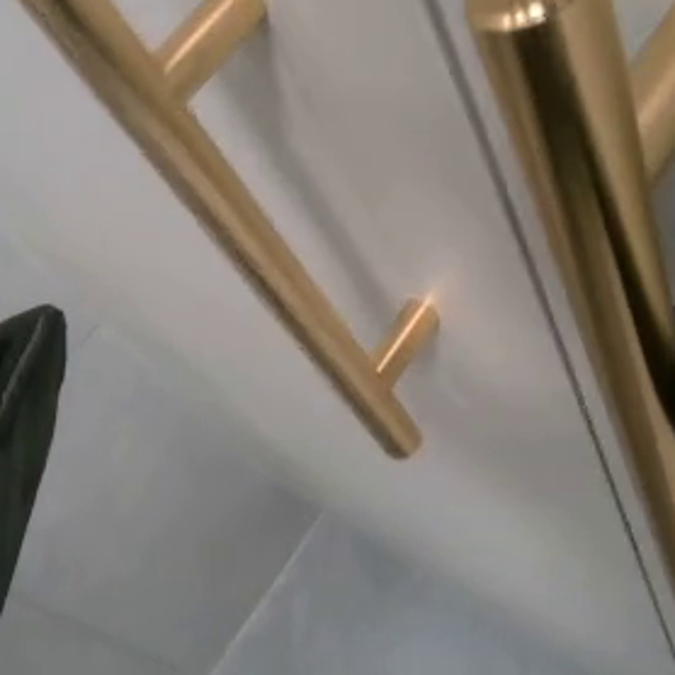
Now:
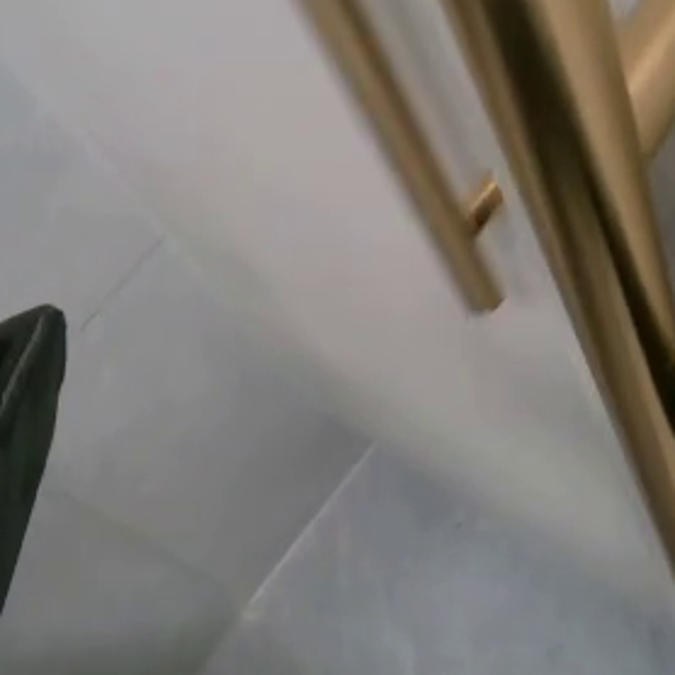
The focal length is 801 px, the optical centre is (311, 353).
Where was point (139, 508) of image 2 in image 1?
[87, 597]
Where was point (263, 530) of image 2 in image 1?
[217, 607]
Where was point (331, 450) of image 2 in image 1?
[282, 521]
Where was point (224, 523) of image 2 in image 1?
[177, 603]
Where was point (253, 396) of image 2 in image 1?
[200, 475]
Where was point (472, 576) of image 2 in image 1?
[429, 643]
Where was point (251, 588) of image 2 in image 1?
[208, 667]
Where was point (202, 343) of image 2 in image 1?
[144, 427]
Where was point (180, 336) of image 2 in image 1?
[121, 422]
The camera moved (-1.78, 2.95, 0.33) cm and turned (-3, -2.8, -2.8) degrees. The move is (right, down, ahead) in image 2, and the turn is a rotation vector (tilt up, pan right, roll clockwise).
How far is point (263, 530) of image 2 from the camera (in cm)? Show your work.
Same point in image 1: (217, 607)
Lens distortion: small
Without the rotation = (217, 607) rotated by (3, 2.8, 2.8) degrees = (247, 557)
Shift in y = 557 - 530 = 27 px
Pixels from centre = 557 - 353 = 204 px
Depth = (focal length * move down - pixels from centre * move ahead) / shift = (801 * 2.95 - 204 * 0.33) / 27 = (2362.95 - 67.32) / 27 = 2295.63 / 27 = 85.0 cm
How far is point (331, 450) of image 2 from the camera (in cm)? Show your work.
Same point in image 1: (282, 521)
Lens distortion: small
Without the rotation = (282, 521) rotated by (3, 2.8, 2.8) degrees = (314, 477)
Shift in y = 477 - 450 = 27 px
Pixels from centre = 477 - 353 = 124 px
Depth = (focal length * move down - pixels from centre * move ahead) / shift = (801 * 2.95 - 124 * 0.33) / 27 = (2362.95 - 40.92) / 27 = 2322.03 / 27 = 86.0 cm
